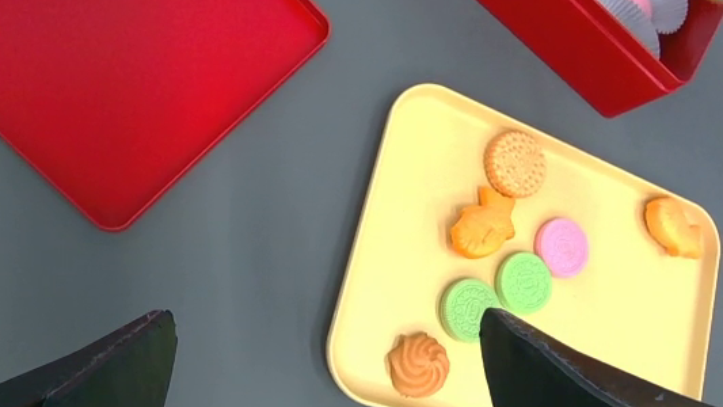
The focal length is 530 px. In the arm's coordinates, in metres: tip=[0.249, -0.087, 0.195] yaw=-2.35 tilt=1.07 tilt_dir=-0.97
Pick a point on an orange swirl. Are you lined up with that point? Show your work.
Orange swirl: pixel (418, 362)
Where the gripper would land if lowered vertically: (235, 333)
Gap right in the image: about 0.115 m
Gap up in the image: about -0.018 m
Image right, in the arm's axes = (cos(yaw), sin(yaw)) = (cos(-2.35), sin(-2.35)) = (-0.703, -0.711)
Image up, in the arm's axes = (-sin(yaw), cos(yaw)) = (0.711, -0.703)
Move = gap right * image right + gap up * image up = 0.115 * (-0.703, -0.711) + (-0.018) * (0.711, -0.703) = (-0.094, -0.069) m
Goal = tip + move = (0.249, -0.087) + (-0.094, -0.069) = (0.155, -0.156) m
Distance to move = sqrt((-0.094)^2 + (-0.069)^2) = 0.117 m
Lined up (within 0.02 m)? 0.117 >= 0.02, so no
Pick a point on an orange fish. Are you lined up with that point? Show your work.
Orange fish: pixel (479, 225)
Where the gripper would land if lowered vertically: (235, 333)
Gap right in the image: about 0.159 m
Gap up in the image: about 0.073 m
Image right, in the arm's axes = (cos(yaw), sin(yaw)) = (cos(-2.35), sin(-2.35)) = (-0.703, -0.711)
Image up, in the arm's axes = (-sin(yaw), cos(yaw)) = (0.711, -0.703)
Move = gap right * image right + gap up * image up = 0.159 * (-0.703, -0.711) + 0.073 * (0.711, -0.703) = (-0.060, -0.164) m
Goal = tip + move = (0.249, -0.087) + (-0.060, -0.164) = (0.189, -0.251) m
Distance to move = sqrt((-0.060)^2 + (-0.164)^2) = 0.175 m
Lined up (within 0.02 m)? 0.175 >= 0.02, so no
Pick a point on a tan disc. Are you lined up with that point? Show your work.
Tan disc: pixel (516, 163)
Where the gripper would land if lowered vertically: (235, 333)
Gap right in the image: about 0.194 m
Gap up in the image: about 0.121 m
Image right, in the arm's axes = (cos(yaw), sin(yaw)) = (cos(-2.35), sin(-2.35)) = (-0.703, -0.711)
Image up, in the arm's axes = (-sin(yaw), cos(yaw)) = (0.711, -0.703)
Move = gap right * image right + gap up * image up = 0.194 * (-0.703, -0.711) + 0.121 * (0.711, -0.703) = (-0.050, -0.223) m
Goal = tip + move = (0.249, -0.087) + (-0.050, -0.223) = (0.199, -0.310) m
Distance to move = sqrt((-0.050)^2 + (-0.223)^2) = 0.229 m
Lined up (within 0.02 m)? 0.229 >= 0.02, so no
